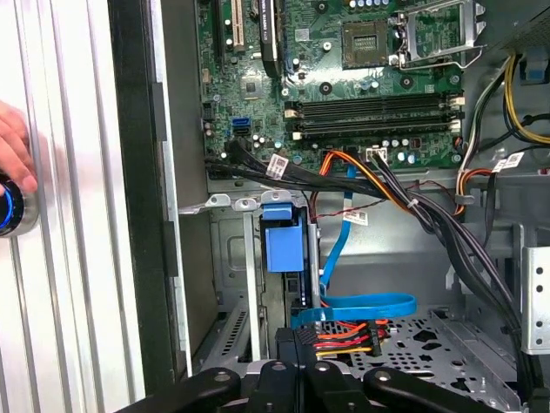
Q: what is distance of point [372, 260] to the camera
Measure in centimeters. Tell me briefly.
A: The camera is separated from point [372, 260] by 35.7 cm.
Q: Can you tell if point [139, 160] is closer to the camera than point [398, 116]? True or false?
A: true
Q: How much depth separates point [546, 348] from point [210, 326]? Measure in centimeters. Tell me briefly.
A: From the viewpoint, point [210, 326] is farther than point [546, 348] by approximately 12.9 cm.
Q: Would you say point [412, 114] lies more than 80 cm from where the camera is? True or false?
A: false
